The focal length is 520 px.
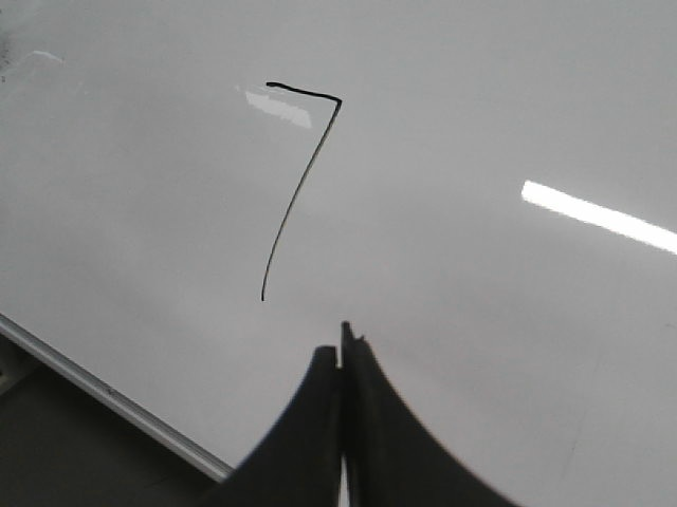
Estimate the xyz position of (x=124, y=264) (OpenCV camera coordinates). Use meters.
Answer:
(-0.187, 0.021, 0.464)

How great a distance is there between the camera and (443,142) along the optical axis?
0.364 meters

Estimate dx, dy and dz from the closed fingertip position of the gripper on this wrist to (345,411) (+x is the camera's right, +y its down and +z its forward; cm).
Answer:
(-0.1, -0.3, -2.9)

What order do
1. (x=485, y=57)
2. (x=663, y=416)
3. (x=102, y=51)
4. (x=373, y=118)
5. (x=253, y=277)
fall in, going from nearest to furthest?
(x=663, y=416)
(x=485, y=57)
(x=373, y=118)
(x=253, y=277)
(x=102, y=51)

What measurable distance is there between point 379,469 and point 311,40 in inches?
15.00

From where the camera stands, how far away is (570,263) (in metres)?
0.334

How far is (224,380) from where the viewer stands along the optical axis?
1.393ft

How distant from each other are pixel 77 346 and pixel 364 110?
335mm

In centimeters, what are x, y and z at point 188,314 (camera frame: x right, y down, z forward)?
(-12.3, 6.1, 43.8)

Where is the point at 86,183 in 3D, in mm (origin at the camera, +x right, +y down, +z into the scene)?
(-227, -53, 479)

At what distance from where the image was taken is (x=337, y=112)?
393 mm

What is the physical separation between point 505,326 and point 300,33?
0.265m

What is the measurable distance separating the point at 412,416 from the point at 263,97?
0.368 m

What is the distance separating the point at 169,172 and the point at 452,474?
420 millimetres

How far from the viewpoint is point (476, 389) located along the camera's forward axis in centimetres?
35.2

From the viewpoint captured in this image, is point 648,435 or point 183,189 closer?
point 648,435

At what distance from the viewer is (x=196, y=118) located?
439 millimetres

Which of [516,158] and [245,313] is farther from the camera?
[245,313]

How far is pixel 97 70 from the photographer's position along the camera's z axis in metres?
0.477

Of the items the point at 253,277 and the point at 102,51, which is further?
the point at 102,51

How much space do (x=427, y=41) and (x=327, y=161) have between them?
110mm

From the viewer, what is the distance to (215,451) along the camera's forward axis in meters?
0.425

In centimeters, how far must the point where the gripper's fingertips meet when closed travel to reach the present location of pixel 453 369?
25.9

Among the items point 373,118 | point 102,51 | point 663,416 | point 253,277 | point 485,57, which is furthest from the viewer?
point 102,51

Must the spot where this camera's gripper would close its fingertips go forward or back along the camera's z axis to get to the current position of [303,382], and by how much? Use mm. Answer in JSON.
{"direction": "back", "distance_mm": 21}

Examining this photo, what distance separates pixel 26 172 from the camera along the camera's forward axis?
50.5 cm

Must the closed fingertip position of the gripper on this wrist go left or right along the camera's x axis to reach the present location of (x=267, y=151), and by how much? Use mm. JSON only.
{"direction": "left", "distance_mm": 57}
